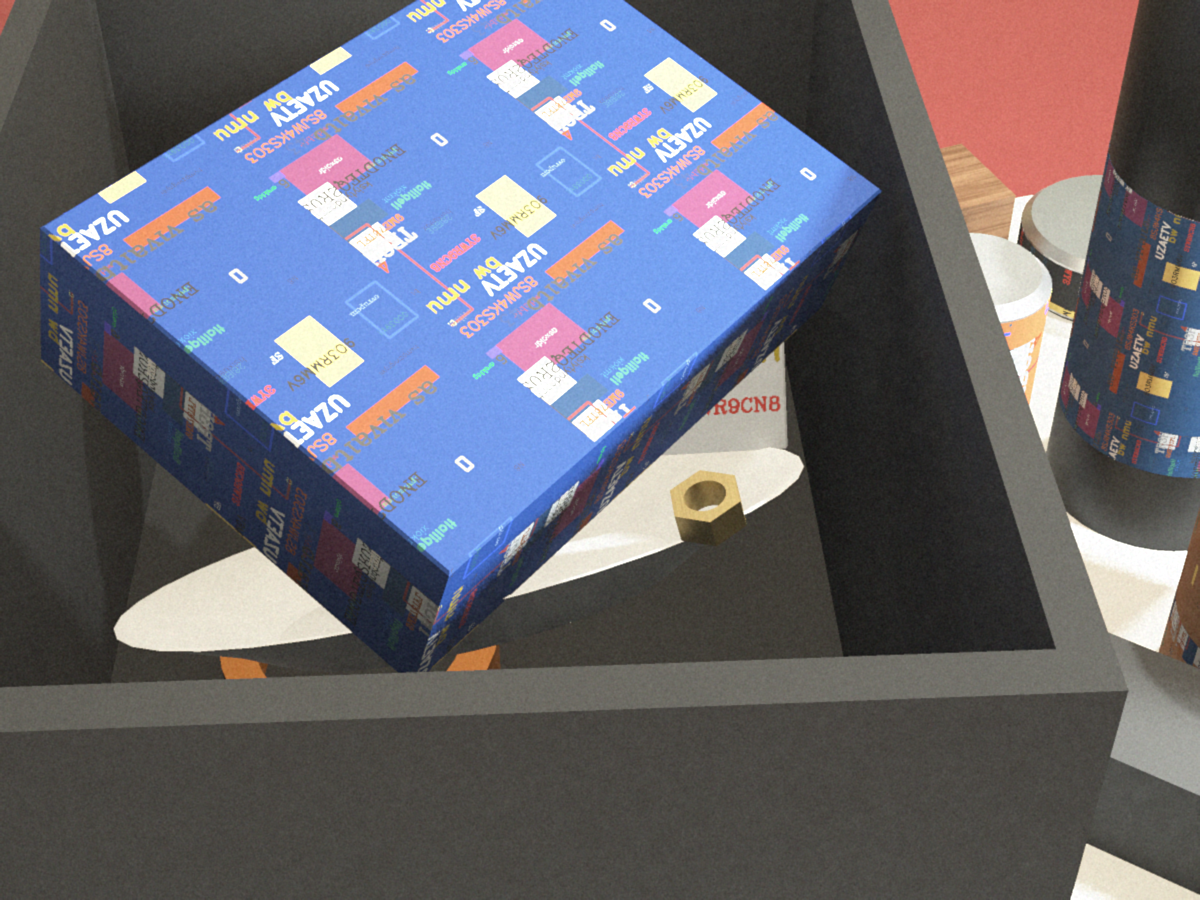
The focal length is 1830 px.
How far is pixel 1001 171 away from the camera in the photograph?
8.090 ft

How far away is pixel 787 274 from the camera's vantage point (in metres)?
0.525

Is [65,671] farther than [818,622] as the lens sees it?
No

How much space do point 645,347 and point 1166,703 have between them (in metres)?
0.243

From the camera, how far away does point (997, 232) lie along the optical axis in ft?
2.808

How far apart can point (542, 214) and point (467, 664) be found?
0.204 m

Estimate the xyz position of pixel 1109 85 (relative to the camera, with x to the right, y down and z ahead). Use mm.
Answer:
(734, -525, 2637)

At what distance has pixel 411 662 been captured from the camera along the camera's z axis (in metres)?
0.477

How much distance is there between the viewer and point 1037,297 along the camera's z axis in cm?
64.5

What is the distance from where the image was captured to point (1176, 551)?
73.8 cm

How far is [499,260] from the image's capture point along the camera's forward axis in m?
0.501

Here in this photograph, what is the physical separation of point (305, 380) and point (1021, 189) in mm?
2096

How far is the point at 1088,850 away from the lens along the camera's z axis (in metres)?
0.627

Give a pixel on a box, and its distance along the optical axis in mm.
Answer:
(445, 296), 489 mm

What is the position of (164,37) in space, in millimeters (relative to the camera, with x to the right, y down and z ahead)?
(-168, -159, 705)

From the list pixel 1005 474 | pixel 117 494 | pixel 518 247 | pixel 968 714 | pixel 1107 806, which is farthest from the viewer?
pixel 117 494

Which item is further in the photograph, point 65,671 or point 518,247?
point 65,671

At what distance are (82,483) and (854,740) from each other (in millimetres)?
353
